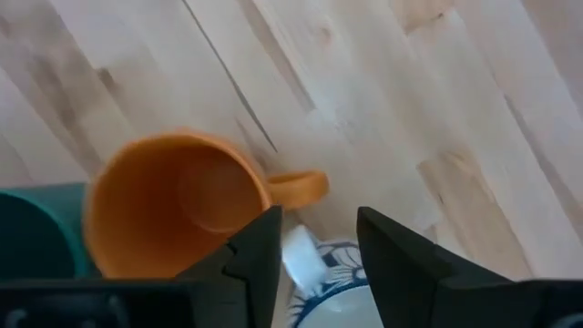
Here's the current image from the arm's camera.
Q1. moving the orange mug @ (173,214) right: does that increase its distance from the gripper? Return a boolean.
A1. false

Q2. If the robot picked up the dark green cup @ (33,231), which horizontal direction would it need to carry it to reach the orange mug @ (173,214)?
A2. right

